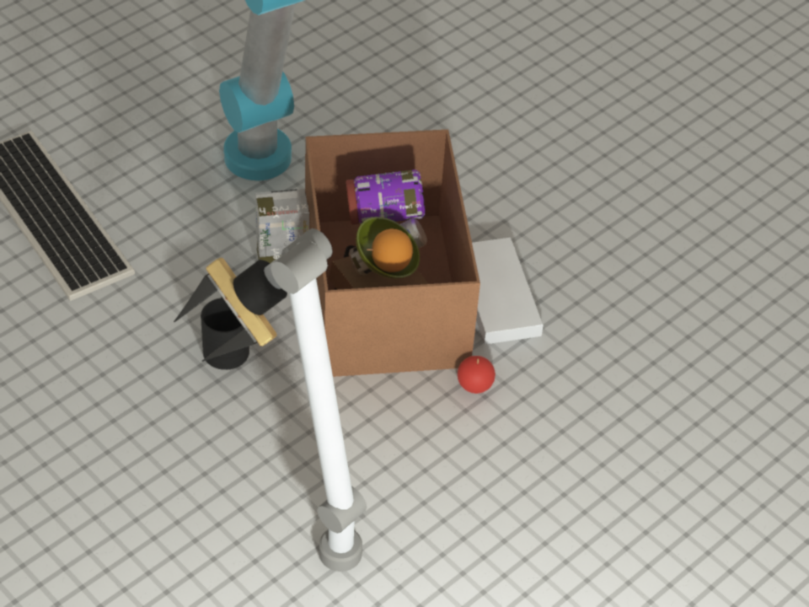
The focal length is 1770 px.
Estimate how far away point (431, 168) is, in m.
3.28
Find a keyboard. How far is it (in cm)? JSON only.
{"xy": [57, 219], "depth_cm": 330.5}
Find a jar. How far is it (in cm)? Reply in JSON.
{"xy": [386, 196], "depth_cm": 311.0}
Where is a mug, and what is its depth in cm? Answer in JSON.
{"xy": [219, 332], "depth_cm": 302.7}
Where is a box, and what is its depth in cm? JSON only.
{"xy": [504, 294], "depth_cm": 320.7}
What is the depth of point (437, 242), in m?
3.33
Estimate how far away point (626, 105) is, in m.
3.61
